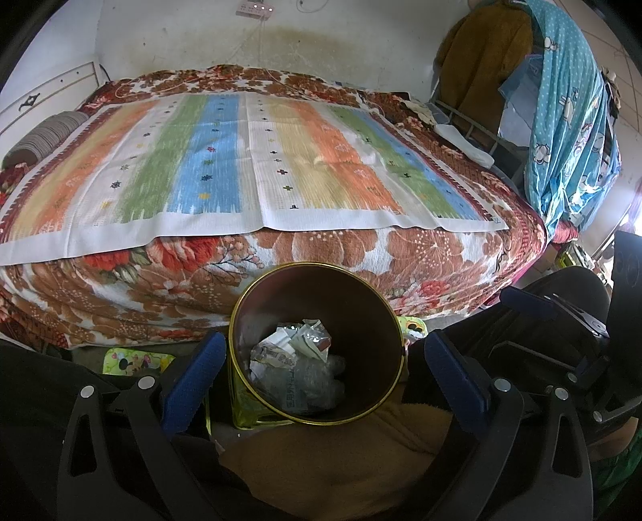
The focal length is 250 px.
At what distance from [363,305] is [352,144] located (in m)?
0.486

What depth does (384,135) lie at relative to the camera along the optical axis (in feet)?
2.752

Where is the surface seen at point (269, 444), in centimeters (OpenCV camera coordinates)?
(-7.3, 23.7, 25.7)

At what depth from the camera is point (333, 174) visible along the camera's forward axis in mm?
494

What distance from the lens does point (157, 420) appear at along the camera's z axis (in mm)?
46

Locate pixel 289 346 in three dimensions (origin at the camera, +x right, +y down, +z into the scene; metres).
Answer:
(-0.068, 0.156, 0.453)

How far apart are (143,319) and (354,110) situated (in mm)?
1169

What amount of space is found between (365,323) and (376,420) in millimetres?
172

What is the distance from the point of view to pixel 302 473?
0.227 meters

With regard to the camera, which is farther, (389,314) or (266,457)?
(389,314)

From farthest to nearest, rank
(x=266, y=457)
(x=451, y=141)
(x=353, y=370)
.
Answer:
(x=451, y=141)
(x=353, y=370)
(x=266, y=457)

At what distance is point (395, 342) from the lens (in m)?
0.350

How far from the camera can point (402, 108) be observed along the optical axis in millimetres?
1168

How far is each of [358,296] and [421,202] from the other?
0.263 m

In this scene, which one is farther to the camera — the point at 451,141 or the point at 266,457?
the point at 451,141

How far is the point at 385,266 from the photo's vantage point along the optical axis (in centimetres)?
44.7

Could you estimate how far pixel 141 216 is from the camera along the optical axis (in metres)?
0.292

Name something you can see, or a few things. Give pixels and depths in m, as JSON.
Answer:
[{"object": "floral blanket", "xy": [401, 256], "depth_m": 0.447}, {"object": "striped cloth", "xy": [240, 160], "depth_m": 0.450}, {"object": "brown garment", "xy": [341, 457], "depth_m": 0.257}]
